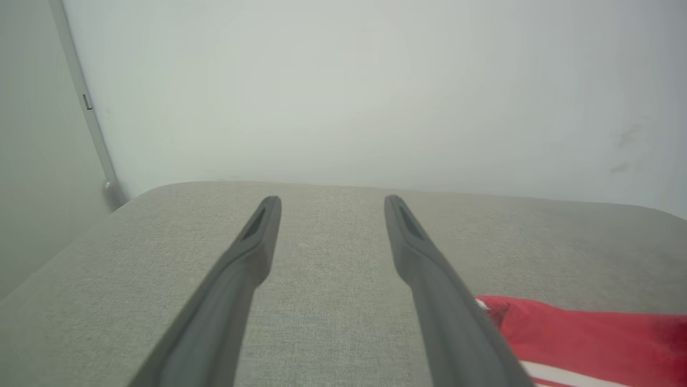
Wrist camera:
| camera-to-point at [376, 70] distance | 23 inches |
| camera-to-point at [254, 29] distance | 22 inches |
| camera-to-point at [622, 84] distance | 24 inches |
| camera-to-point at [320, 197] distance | 18 inches |
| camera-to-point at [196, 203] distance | 16 inches |
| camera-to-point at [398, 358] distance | 8 inches |
